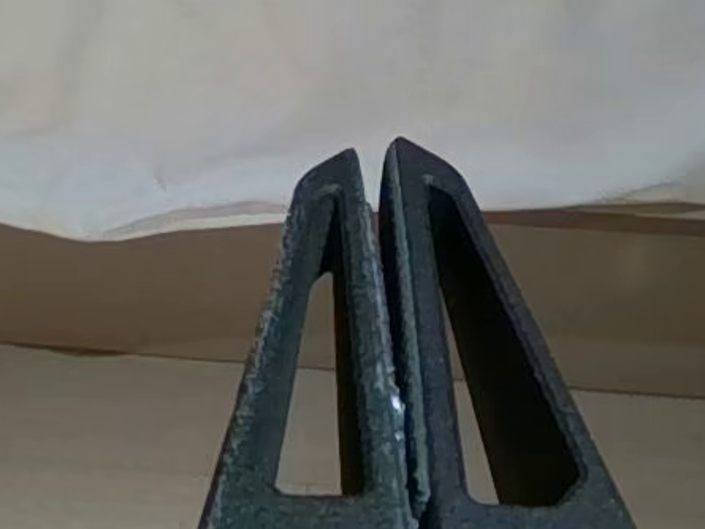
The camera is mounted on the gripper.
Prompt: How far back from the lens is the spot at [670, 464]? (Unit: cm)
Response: Approx. 97.3 centimetres.

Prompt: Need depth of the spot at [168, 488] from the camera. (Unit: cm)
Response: Approx. 94.0 centimetres.

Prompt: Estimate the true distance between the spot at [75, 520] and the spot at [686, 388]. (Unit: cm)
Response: Approx. 58.7 centimetres.

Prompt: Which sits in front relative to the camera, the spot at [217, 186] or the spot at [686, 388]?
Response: The spot at [217, 186].

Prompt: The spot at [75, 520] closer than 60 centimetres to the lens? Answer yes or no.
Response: No.

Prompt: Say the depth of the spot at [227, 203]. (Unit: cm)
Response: Approx. 74.6 centimetres.

